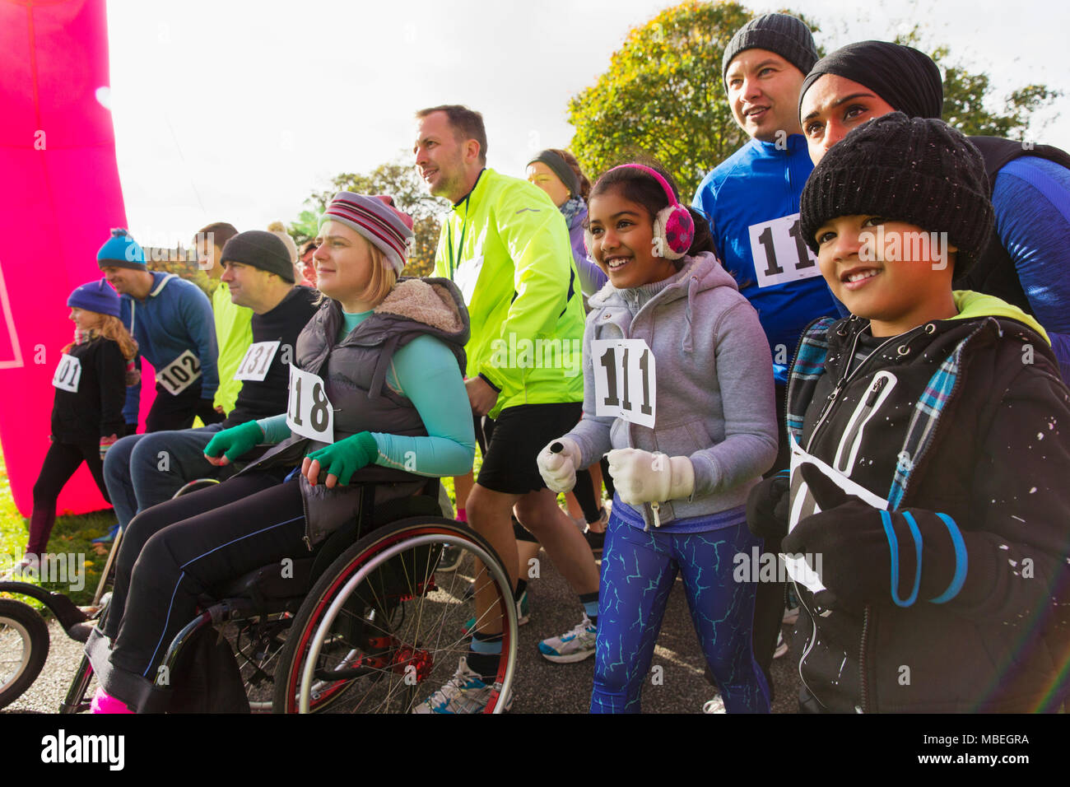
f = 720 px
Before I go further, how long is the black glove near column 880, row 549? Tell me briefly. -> Around 0.19 meters long.
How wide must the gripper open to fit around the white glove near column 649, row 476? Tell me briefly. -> 0.08 meters
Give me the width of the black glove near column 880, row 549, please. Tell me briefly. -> roughly 0.11 meters
